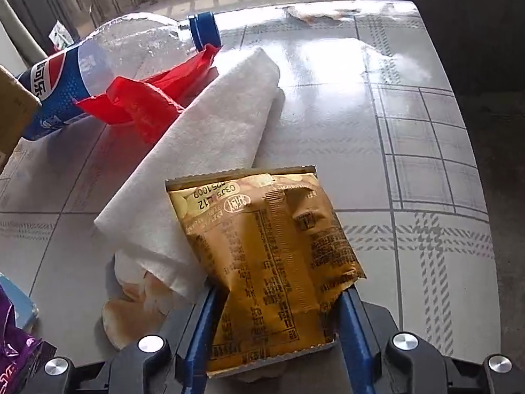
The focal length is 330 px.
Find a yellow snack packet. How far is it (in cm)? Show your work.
Location: (268, 237)
Endpoints: (208, 273), (348, 241)
Size in pixels = sqrt((348 - 208)**2 + (273 - 241)**2) = 144 px
True size ~ 4.9 cm
Depth = focal length * true size / size in pixels = 330 * 4.9 / 144 = 11.2 cm
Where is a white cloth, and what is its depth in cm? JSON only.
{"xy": [218, 131], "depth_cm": 16.1}
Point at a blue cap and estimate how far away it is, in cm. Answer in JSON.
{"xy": [203, 25], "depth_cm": 20.2}
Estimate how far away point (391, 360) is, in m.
0.072
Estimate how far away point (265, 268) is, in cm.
10.7
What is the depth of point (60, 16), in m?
1.265
